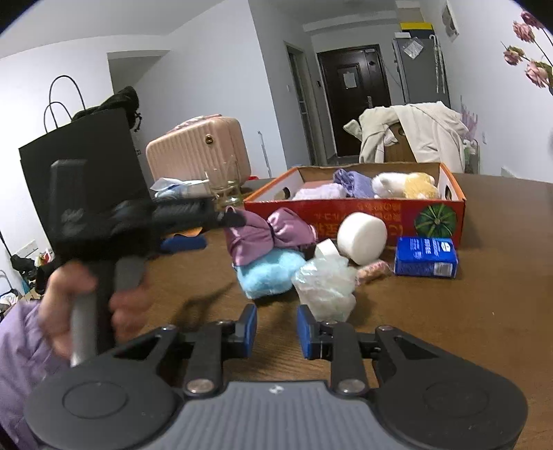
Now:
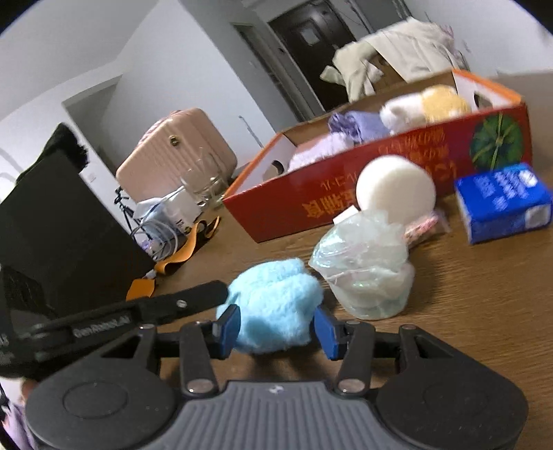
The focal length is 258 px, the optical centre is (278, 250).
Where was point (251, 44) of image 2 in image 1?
[294, 68]
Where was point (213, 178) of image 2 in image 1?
[230, 182]
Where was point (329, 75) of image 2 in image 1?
[351, 128]
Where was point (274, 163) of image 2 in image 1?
[284, 189]
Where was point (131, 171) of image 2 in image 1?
[162, 149]
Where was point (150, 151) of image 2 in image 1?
[185, 140]
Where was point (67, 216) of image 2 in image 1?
[110, 165]
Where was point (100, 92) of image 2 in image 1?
[143, 58]
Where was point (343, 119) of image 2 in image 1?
[345, 175]
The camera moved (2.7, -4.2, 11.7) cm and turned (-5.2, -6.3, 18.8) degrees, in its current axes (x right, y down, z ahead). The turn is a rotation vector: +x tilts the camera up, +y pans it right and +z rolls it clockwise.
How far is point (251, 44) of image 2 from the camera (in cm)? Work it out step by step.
Same point in image 1: (294, 68)
Lens distortion: too large to triangulate
Depth by eye ≈ 277.9 cm
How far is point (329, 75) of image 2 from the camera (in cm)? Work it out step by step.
Same point in image 1: (351, 128)
Lens distortion: too large to triangulate
Depth by eye ≈ 93.7 cm
